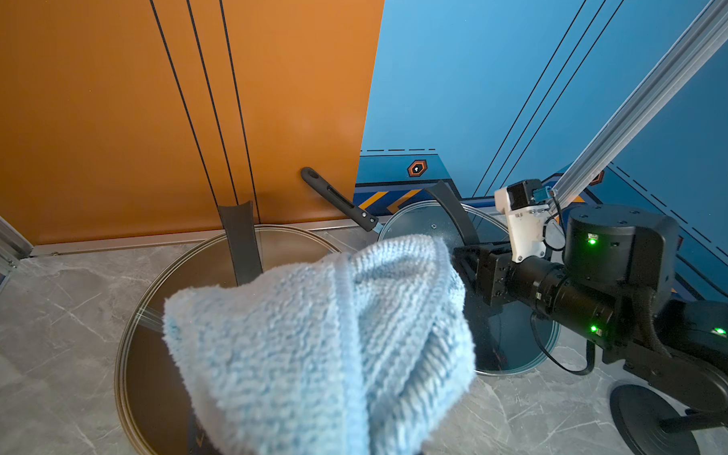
Input: Which is nearest the camera out of the point at (422, 64) and the point at (660, 109)?
[1] the point at (660, 109)
[2] the point at (422, 64)
Output: 2
Input: Could you check if the point at (477, 34) is closer to the camera than 70 cm?
[1] No
[2] Yes
Output: 2
Input: Depth reading at the point at (263, 77)?
[1] 8.3 cm
[2] 38.2 cm
[3] 81.9 cm
[4] 17.8 cm
Output: 2
Input: How far is the point at (422, 64) from the point at (477, 34)?
[1] 9.0 cm
[2] 16.1 cm
Output: 1
